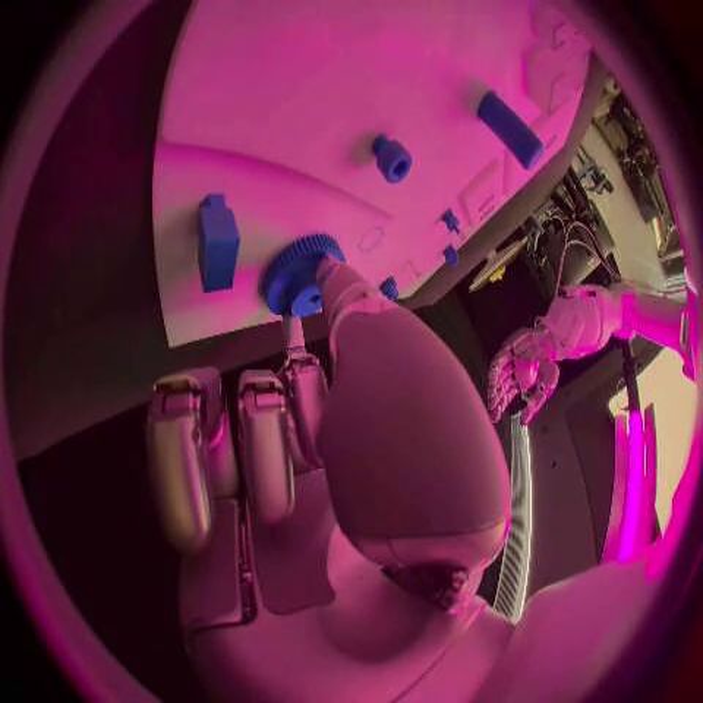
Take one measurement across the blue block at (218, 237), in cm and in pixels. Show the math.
Actual span ≈ 3.1 cm
Edges: (218, 195), (218, 289)
Span in the image = 289 - 195 = 94 px
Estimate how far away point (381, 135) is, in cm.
6.4
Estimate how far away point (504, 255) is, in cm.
113.8
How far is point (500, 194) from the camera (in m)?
0.183
